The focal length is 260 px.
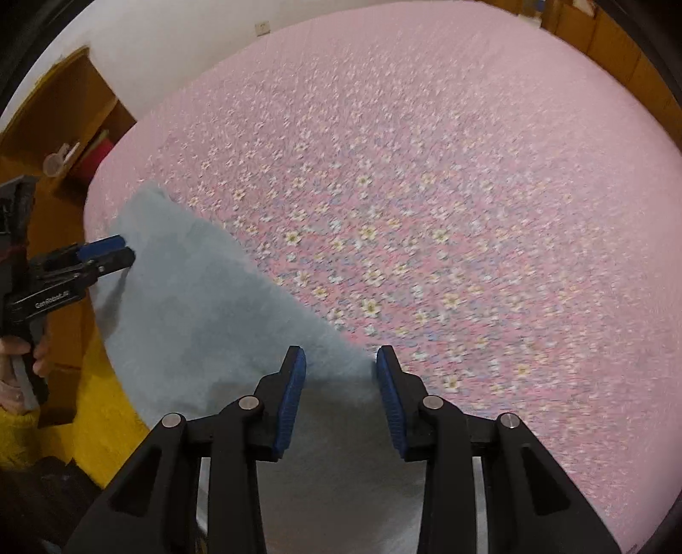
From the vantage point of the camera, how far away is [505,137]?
183 millimetres

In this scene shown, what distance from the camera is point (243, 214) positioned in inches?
7.34

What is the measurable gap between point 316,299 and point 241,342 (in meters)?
0.055

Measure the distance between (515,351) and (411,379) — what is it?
9.1 centimetres

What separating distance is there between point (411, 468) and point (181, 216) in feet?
0.845

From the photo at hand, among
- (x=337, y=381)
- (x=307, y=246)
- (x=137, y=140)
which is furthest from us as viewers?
(x=137, y=140)

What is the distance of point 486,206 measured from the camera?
6.45 inches

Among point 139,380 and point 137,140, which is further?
point 137,140

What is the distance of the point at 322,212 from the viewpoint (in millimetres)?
176

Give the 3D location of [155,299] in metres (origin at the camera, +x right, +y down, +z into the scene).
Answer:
(-0.150, 0.007, 0.176)

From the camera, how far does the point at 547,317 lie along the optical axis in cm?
13.6

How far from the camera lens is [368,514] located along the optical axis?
111mm

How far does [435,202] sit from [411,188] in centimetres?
2.0

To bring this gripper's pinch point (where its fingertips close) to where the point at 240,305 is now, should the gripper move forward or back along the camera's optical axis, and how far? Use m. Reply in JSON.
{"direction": "forward", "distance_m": 0.033}

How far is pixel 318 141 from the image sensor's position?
0.201 m

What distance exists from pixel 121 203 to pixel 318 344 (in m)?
0.311

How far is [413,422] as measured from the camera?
68 millimetres

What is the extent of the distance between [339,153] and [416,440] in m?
0.201

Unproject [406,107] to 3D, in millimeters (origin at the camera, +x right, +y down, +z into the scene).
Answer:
(64, -176, 204)

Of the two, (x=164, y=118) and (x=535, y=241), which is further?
(x=164, y=118)

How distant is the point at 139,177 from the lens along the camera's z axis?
0.242 metres

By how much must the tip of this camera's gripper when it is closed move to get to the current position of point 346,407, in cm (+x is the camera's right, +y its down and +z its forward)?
(0.2, 2.7, 0.5)

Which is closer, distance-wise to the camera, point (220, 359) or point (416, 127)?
point (220, 359)

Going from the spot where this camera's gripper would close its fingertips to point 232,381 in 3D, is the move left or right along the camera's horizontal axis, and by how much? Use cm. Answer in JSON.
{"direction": "left", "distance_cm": 6.8}

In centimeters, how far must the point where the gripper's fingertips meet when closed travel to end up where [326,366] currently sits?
1.8

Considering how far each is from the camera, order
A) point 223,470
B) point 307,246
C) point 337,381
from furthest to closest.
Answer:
point 307,246
point 337,381
point 223,470

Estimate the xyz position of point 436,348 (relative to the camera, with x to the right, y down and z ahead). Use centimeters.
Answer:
(5.4, 3.3, 13.9)
